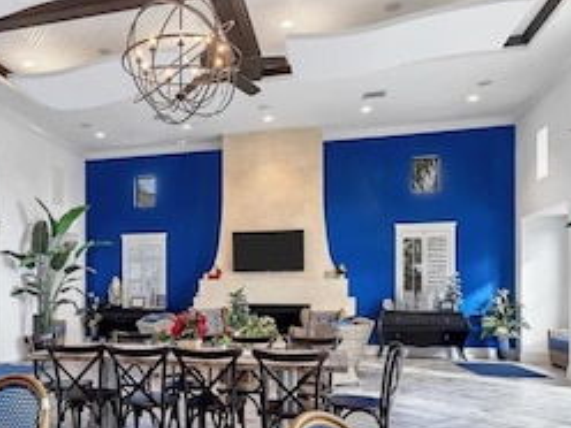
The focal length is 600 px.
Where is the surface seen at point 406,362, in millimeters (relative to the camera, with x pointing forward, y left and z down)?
(10163, -1859, 2491)

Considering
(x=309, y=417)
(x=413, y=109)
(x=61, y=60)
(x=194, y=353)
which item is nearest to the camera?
(x=309, y=417)

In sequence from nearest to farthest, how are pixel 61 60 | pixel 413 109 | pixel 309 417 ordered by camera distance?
pixel 309 417 < pixel 61 60 < pixel 413 109

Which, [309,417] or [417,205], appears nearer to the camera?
[309,417]

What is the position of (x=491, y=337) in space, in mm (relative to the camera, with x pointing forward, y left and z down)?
(11005, -3358, 2197)

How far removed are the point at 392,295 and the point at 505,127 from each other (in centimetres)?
342

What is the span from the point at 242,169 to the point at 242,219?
0.96 metres

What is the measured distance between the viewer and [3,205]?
8854 millimetres

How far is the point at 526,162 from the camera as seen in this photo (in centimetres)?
1086

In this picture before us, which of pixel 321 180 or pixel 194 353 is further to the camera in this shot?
pixel 321 180

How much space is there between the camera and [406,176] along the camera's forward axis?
38.5 feet

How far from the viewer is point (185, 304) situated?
38.9 feet

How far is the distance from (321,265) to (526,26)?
5103mm

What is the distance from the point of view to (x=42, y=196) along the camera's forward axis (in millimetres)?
10229

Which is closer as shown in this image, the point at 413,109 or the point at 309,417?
the point at 309,417

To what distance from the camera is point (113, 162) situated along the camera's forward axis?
1223 cm

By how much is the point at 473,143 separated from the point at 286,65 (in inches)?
188

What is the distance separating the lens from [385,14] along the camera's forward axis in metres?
7.11

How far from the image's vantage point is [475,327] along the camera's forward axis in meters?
11.1

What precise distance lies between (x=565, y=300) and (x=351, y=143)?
14.7 feet

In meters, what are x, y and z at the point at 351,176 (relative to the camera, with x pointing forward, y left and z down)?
(11.86, -1.07, -0.62)

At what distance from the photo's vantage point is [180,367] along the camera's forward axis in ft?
14.5

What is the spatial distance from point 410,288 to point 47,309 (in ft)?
21.4
